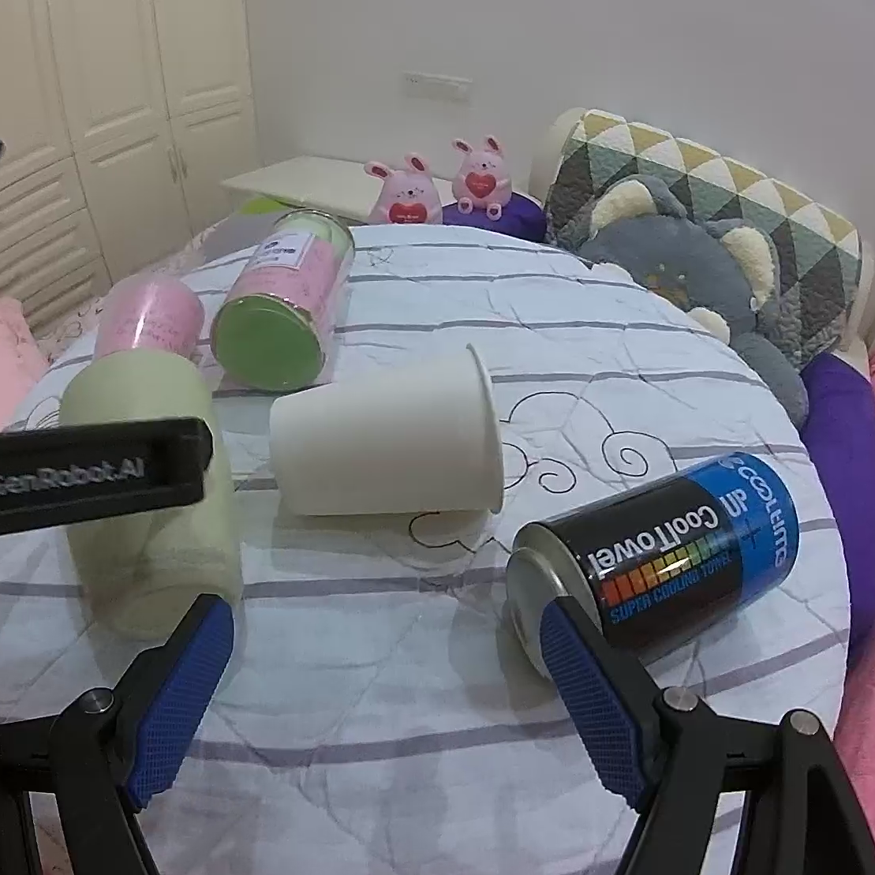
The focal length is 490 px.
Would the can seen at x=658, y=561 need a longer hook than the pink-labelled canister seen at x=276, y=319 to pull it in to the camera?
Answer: No
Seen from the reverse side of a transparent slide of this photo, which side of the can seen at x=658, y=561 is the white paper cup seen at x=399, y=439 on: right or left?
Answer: Right
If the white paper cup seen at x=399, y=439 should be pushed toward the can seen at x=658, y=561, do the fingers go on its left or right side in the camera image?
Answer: Left
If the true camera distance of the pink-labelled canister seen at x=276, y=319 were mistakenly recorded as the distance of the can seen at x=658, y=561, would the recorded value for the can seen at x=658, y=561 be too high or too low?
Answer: Too high
